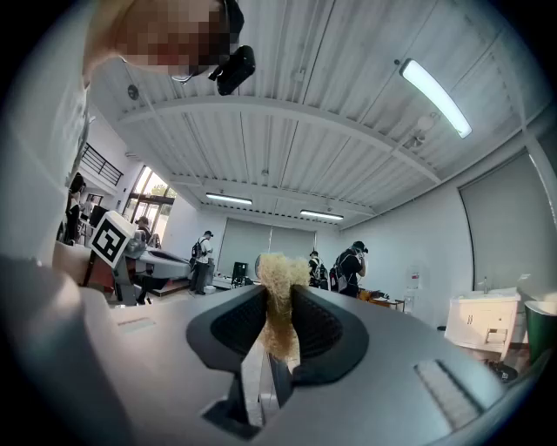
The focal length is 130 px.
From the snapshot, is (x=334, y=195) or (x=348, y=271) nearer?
(x=348, y=271)

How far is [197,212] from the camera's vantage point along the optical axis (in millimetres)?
4412

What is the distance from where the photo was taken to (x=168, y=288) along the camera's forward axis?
2366 millimetres

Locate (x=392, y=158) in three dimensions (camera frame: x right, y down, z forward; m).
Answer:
(1.675, -0.939, 1.523)

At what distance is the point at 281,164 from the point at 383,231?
9.545ft

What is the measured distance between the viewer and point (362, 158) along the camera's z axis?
5.531 ft

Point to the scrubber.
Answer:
[278,304]

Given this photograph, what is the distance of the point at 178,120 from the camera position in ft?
4.26

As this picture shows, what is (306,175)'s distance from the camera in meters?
2.36

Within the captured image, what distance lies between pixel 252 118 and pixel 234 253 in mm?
4023

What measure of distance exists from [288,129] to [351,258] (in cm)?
200.6

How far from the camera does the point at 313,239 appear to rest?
185.05 inches

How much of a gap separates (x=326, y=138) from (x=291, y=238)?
3.57m

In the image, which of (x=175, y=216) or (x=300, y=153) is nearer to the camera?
(x=300, y=153)

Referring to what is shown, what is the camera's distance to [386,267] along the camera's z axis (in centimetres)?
247.6

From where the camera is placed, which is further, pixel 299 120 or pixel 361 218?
pixel 361 218

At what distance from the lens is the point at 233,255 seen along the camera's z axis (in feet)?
14.15

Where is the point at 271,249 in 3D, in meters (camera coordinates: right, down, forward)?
(-0.350, 0.988, 4.465)
